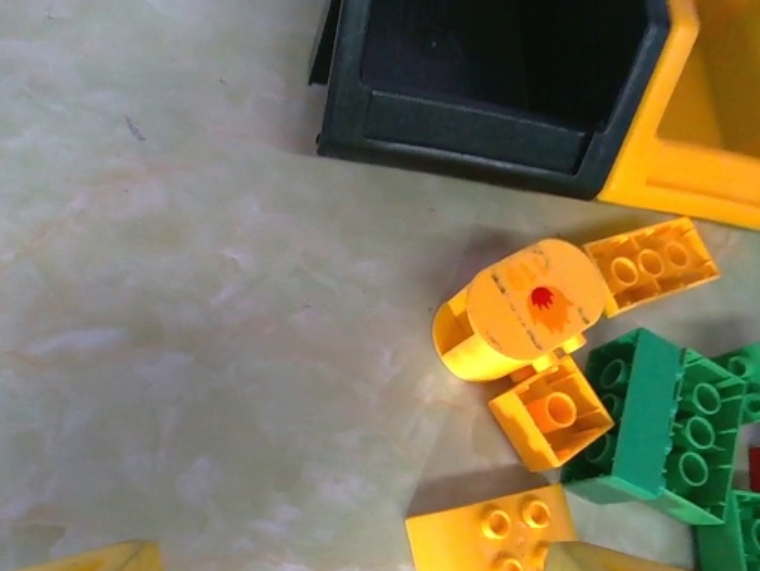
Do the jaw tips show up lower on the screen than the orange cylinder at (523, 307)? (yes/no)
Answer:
yes
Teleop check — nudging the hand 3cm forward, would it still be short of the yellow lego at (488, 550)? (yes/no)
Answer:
yes
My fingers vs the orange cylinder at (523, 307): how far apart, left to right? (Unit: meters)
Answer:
right by 0.062m
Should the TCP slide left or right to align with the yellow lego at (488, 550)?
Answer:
right
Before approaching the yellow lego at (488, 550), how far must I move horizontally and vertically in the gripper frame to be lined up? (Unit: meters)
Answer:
right by 0.045m, down by 0.081m
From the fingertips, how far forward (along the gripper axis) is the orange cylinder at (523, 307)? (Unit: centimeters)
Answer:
roughly 12.8cm
